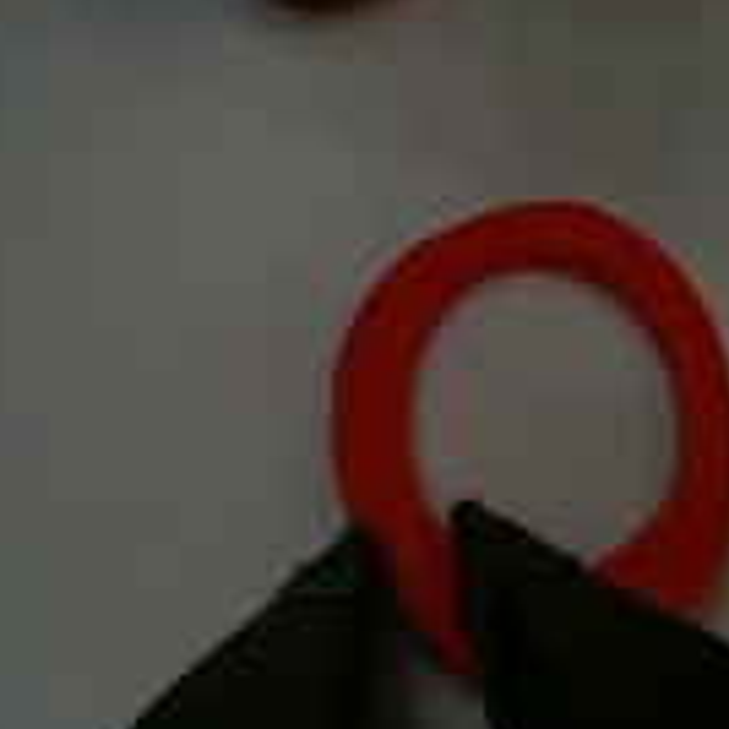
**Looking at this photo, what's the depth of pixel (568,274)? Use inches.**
Approximately 6.6 inches

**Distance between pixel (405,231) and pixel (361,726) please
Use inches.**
Approximately 3.1 inches

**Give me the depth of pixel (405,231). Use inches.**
Approximately 6.9 inches

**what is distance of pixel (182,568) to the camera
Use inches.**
Approximately 5.7 inches

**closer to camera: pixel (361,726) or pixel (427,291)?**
Pixel (361,726)

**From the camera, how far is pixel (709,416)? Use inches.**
Approximately 5.9 inches

